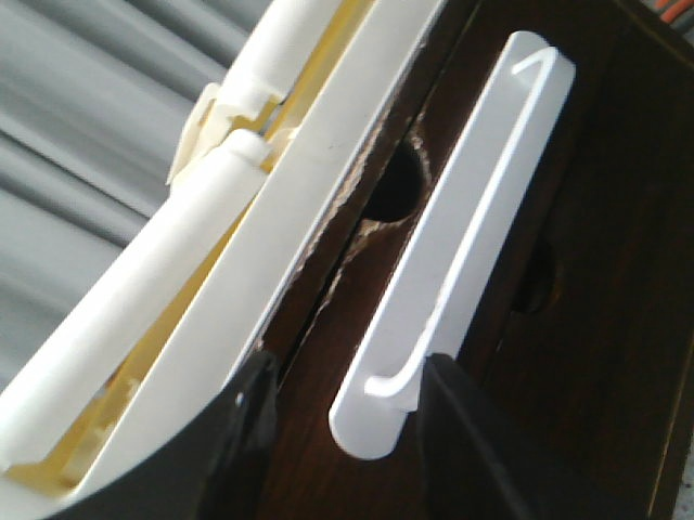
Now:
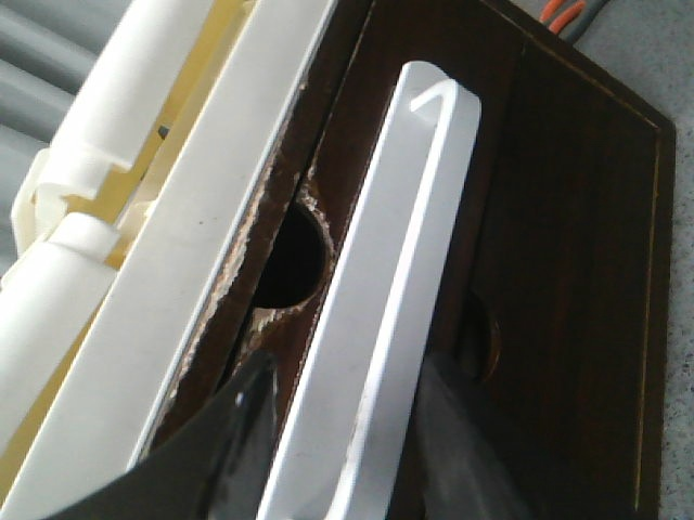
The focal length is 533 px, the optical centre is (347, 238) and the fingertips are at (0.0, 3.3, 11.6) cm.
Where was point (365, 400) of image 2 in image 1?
[444, 288]
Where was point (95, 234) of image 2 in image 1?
[255, 146]
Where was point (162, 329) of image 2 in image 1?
[295, 222]
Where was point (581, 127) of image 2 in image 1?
[671, 106]
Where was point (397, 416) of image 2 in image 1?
[467, 305]
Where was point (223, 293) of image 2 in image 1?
[342, 202]
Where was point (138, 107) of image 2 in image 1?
[293, 52]
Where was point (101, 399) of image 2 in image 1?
[249, 264]
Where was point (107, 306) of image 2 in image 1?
[259, 199]
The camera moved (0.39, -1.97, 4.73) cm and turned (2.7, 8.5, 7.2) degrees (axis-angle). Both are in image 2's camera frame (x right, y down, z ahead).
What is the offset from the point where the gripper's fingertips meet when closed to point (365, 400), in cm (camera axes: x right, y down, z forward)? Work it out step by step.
In image 1: (444, 288)
Lens distortion: small
Corrected for the turn = (444, 288) rotated by (-2.7, -8.5, -7.2) degrees = (371, 305)
Parallax in y = 305 - 400 = -95 px
Pixels from centre = 305 - 238 = 67 px
Depth = (focal length · move down - pixels from centre · move ahead) / parallax = (533 · (-1.97) - 67 · 4.73) / (-95) = (-1050.01 - 316.91) / (-95) = -1366.92 / (-95) = 14.4 cm
Right of the camera = (x - centre x) · depth / focal length = (365 - 347) · 14.4 / 533 = 0.5 cm
Down from the camera = (y - centre y) · depth / focal length = (400 - 238) · 14.4 / 533 = 4.4 cm
Offset = (right, down, depth) - fingertips = (0.5, 4.4, 14.4) - (0.0, 3.3, 11.6) = (0.5, 1.1, 2.8) cm
Between the fingers? no
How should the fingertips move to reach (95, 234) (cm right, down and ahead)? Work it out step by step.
In image 1: (255, 146)
Lens distortion: small
Corrected for the turn = (255, 146) rotated by (-2.7, -8.5, -7.2) degrees = (162, 186)
Parallax in x = 162 - 95 = 67 px
Pixels from centre = 162 - 347 = -185 px
Depth = (focal length · move right - pixels from centre · move ahead) / parallax = (533 · 0.39 - (-185) · 4.73) / 67 = (207.87 - (-875.05)) / 67 = 1082.92 / 67 = 16.2 cm
Right of the camera = (x - centre x) · depth / focal length = (95 - 347) · 16.2 / 533 = -7.7 cm
Down from the camera = (y - centre y) · depth / focal length = (234 - 238) · 16.2 / 533 = -0.1 cm
Offset = (right, down, depth) - fingertips = (-7.7, -0.1, 16.2) - (0.0, 3.3, 11.6) = (-7.7, -3.4, 4.6) cm
Between the fingers? no
